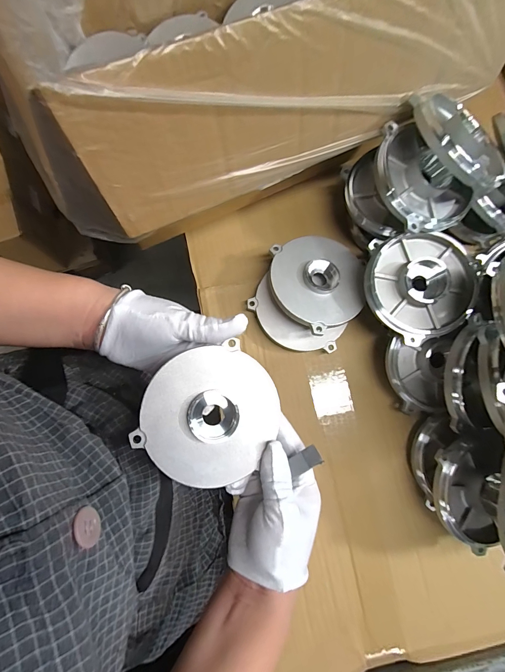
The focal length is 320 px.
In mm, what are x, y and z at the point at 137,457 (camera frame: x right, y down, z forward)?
(-100, 105, 272)

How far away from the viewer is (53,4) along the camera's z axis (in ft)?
1.07

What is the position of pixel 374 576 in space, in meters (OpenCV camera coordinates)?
(0.134, 0.264, 0.347)

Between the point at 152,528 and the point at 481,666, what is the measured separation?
366mm

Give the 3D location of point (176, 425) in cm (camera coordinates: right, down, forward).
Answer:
(-6.1, 7.1, 25.2)

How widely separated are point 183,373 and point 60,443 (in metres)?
0.09

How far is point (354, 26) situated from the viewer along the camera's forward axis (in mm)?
237

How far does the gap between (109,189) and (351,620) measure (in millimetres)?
483

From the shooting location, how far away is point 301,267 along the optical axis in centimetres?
35.7

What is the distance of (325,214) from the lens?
1.420 feet

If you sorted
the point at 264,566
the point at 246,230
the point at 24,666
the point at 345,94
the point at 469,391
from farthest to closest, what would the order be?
the point at 246,230, the point at 469,391, the point at 345,94, the point at 264,566, the point at 24,666

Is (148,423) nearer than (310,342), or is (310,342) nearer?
(148,423)

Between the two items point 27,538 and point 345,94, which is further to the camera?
point 345,94

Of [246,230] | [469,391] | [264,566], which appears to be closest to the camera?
[264,566]

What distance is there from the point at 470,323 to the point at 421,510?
217 millimetres

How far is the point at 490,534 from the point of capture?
32.5 centimetres

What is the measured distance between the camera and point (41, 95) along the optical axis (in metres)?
0.19

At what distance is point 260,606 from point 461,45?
0.51 m

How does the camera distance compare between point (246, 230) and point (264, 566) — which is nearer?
point (264, 566)

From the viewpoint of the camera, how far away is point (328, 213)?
1.421 ft

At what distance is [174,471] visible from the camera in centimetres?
24.7

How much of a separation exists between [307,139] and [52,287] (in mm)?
259

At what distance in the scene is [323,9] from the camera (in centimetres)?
21.9
